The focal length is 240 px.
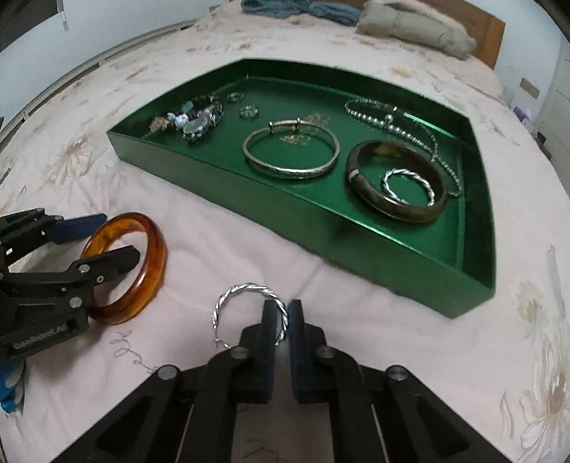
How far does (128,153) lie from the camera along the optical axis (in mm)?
156

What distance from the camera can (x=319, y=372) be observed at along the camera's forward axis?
0.067m

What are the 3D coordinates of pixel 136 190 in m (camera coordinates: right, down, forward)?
(-0.110, -0.032, 0.148)

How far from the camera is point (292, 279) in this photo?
111 millimetres

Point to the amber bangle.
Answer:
(153, 268)

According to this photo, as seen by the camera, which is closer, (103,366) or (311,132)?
(103,366)

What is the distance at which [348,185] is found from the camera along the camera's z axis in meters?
0.147

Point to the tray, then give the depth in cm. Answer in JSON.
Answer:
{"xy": [362, 252], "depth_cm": 9.9}

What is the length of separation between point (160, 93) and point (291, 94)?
19.0cm

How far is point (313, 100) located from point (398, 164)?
127mm

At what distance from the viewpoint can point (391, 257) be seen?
90 millimetres

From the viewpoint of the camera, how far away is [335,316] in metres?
0.100

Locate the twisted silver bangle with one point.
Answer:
[248, 309]

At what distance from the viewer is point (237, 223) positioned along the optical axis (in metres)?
0.129

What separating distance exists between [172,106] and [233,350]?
0.249 meters

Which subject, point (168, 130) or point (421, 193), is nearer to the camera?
point (421, 193)

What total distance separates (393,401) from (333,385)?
20 mm

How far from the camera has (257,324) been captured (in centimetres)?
9.4

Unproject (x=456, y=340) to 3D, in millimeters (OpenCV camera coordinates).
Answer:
(89, 55, 87)

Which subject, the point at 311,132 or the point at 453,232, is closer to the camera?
the point at 453,232
